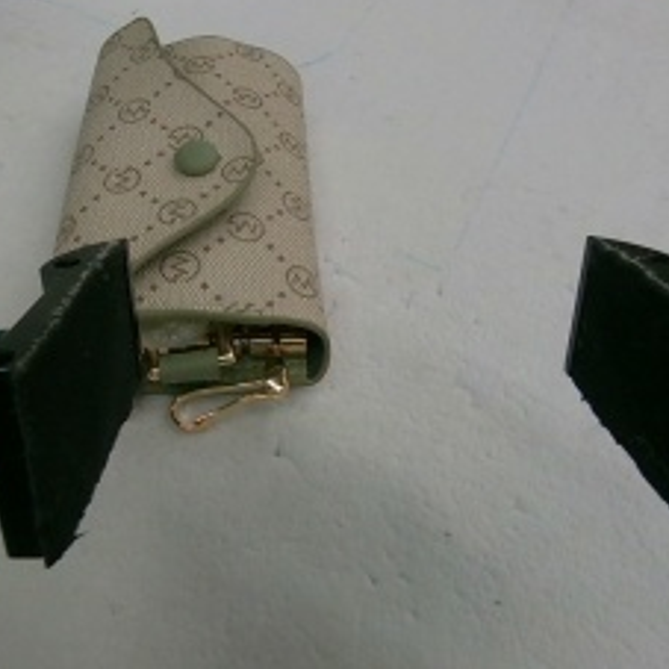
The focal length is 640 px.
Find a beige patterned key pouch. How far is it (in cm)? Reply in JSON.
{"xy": [187, 178], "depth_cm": 14.5}
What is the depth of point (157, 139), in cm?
15.3
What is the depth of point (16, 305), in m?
0.153
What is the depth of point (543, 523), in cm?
13.7
